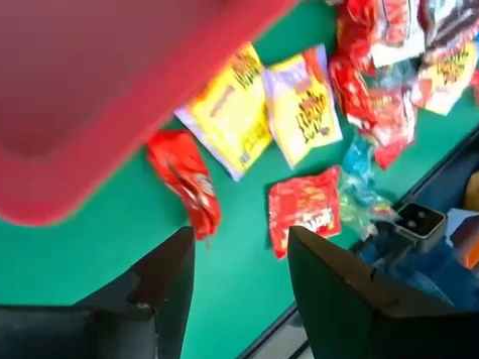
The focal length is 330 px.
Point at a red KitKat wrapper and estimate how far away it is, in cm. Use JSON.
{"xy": [303, 197], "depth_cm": 30.2}
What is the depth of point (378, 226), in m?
0.384
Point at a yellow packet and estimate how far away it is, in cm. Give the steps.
Location: (303, 117)
Edges: (291, 57), (309, 149)
Apparent size = √((309 − 291)² + (149 − 57)²) = 94 px
Actual size ≈ 7.2 cm
Depth = focal length × actual size ÷ apparent size = 330 × 7.2 ÷ 94 = 25.3 cm
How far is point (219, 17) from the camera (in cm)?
21.3
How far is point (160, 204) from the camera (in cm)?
23.9
